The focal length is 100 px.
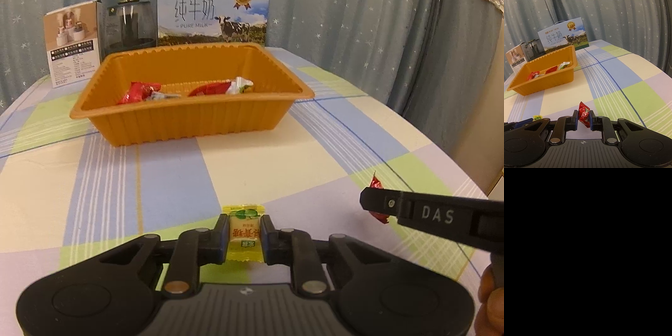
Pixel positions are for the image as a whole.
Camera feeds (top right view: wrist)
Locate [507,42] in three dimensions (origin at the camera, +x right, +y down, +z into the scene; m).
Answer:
(-0.698, -0.379, 0.571)

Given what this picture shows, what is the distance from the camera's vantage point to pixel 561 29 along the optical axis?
493 millimetres

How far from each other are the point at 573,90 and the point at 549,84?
85 millimetres

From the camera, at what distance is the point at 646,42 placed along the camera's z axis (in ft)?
2.796

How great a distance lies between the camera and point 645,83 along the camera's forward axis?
8.95 inches

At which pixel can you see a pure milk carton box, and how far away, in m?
(564,37), 0.523 m

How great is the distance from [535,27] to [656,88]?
0.916m

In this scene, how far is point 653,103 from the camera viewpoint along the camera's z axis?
174 millimetres

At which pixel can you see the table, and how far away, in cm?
(648, 90), 20.6 cm

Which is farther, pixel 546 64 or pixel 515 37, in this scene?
pixel 515 37

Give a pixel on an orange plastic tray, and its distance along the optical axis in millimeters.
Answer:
(542,85), 289 millimeters

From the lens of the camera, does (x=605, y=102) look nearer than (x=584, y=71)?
Yes

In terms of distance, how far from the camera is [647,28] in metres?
0.752

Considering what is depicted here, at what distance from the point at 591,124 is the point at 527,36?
0.875m

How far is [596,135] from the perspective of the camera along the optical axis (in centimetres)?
15.6

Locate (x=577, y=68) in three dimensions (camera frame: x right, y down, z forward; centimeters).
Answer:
(-4.1, -6.1, 37.7)

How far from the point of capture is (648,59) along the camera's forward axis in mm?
954

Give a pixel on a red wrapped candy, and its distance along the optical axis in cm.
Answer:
[584, 114], 13.1 cm

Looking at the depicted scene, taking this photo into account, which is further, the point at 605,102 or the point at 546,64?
the point at 546,64

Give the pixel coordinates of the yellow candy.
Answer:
[538,117]

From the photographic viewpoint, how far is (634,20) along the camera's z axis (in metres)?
0.751

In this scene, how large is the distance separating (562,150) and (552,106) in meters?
0.212
